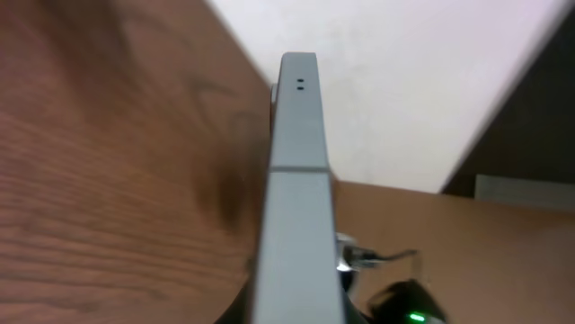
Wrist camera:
- the depth at point (250, 23), in centimeters? Leave out the unit.
= 38.1
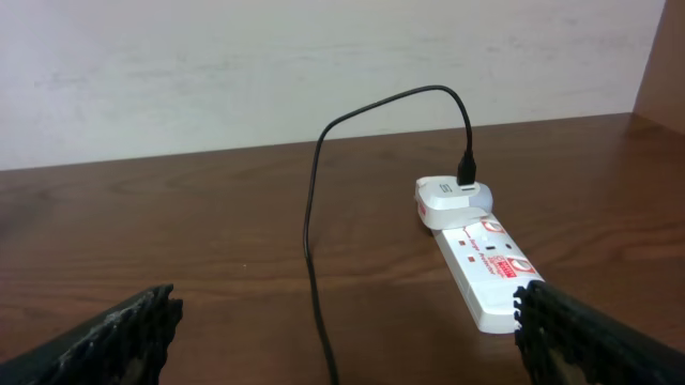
- the depth at point (590, 265), in centimeters? Leave out the unit.
= 31.1
